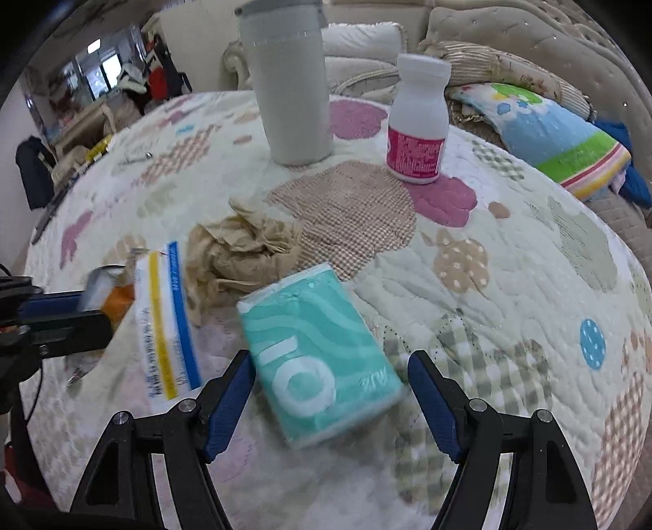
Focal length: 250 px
Input: How far does point (362, 480) lie from the point of view of this shot? Answer in a sentence.
Output: Looking through the camera, point (362, 480) is about 9.5 cm away.
Input: Give the depth of point (365, 416) relative to the camera. Answer in a sentence.
Output: The camera's distance to point (365, 416) comes out to 9.0 cm.
Input: With point (413, 308) as zero, what's the depth of point (222, 88)? Answer in a sentence.
Output: Compared with point (413, 308), point (222, 88) is farther from the lens by 97.5 cm.
Input: is the camera less than 30 cm away from point (182, 213)
True or false?
Output: true
